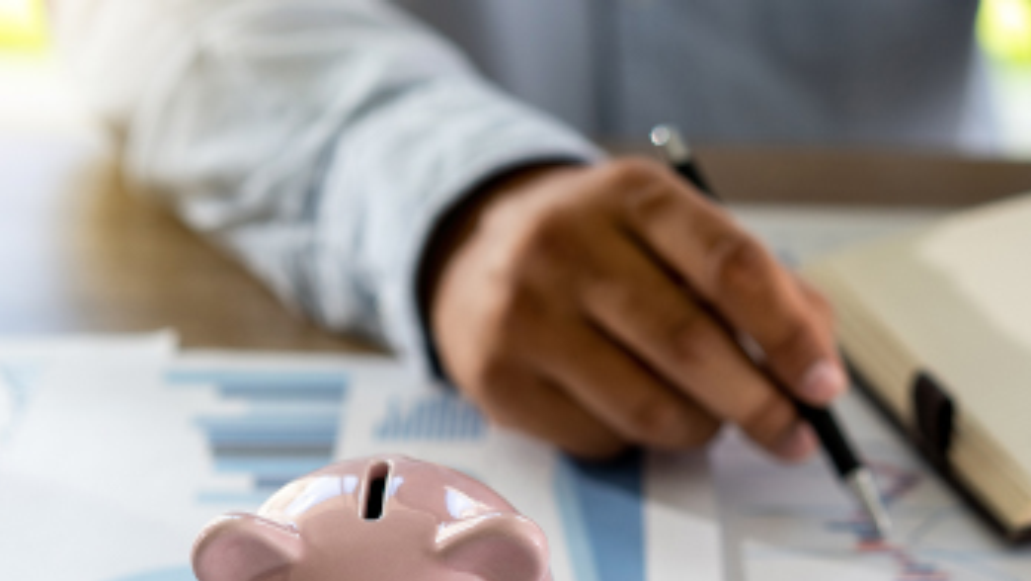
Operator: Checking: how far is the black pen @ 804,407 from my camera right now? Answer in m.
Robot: 0.725 meters.
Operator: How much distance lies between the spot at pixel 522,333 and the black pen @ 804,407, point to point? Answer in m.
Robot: 0.087 meters.
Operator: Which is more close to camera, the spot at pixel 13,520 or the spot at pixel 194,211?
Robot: The spot at pixel 13,520.
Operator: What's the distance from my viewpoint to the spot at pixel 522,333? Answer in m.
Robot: 0.718 meters.
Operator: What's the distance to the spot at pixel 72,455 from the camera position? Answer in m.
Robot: 0.713 meters.
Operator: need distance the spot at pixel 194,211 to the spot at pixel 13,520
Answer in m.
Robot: 0.204 meters.
